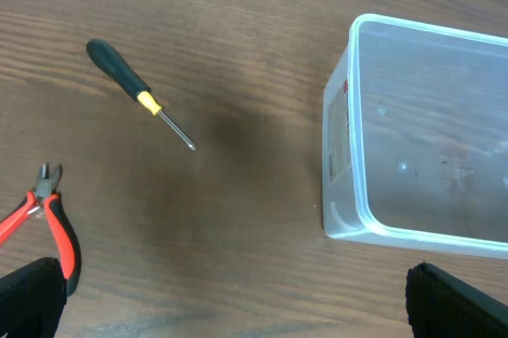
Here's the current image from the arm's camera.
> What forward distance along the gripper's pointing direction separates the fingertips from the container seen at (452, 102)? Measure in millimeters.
Approximately 310 mm.
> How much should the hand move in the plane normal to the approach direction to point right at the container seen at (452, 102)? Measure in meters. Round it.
You'd move 0.24 m to the right and 0.05 m down.
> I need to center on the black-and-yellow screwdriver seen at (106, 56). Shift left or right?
Pretty sure it's left.
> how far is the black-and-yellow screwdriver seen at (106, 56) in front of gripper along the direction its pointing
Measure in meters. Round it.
0.28 m forward.
